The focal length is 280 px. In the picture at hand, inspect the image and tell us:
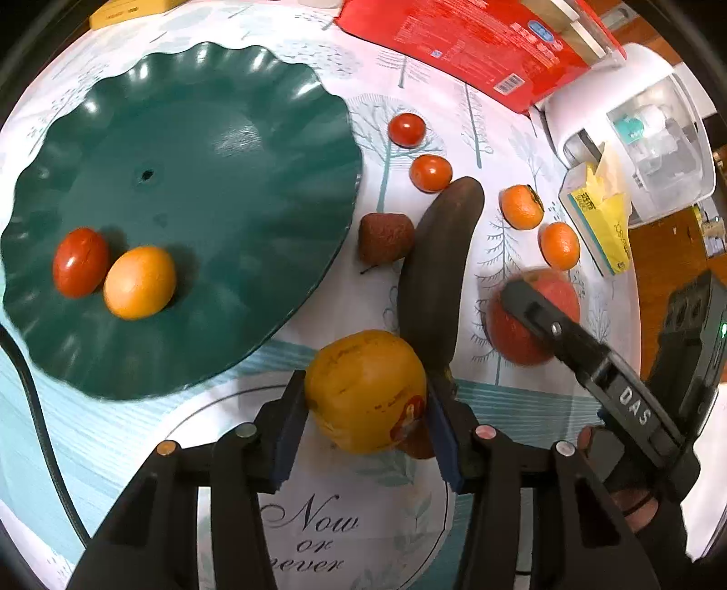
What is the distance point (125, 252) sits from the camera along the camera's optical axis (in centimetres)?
10.3

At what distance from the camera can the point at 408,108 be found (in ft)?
0.640

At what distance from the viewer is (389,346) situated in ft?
0.326

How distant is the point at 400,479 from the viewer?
0.142 metres

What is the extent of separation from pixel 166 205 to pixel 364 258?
0.113 meters

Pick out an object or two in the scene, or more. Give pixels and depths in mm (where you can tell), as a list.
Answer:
- scalloped dark green plate (204, 136): 126 mm
- red tomato (80, 262)
- blackened banana (436, 272): 138 mm
- round yellow-orange persimmon-like fruit (366, 391): 89 mm
- orange tomato (138, 282): 85 mm

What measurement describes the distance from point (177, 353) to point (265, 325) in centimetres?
4.3

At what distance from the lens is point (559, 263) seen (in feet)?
0.681

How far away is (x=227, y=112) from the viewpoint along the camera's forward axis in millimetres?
133

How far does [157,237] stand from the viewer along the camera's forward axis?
111mm

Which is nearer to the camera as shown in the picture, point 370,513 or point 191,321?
point 191,321

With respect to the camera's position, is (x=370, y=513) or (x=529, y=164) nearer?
(x=370, y=513)

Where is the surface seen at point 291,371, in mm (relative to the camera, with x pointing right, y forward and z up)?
(-34, 132, -32)

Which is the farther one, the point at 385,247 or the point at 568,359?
the point at 385,247

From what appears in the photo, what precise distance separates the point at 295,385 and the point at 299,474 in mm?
62

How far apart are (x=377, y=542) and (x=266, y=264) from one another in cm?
17.6

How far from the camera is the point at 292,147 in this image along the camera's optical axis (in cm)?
14.2

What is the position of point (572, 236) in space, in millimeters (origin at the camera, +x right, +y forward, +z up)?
(192, 196, 65)
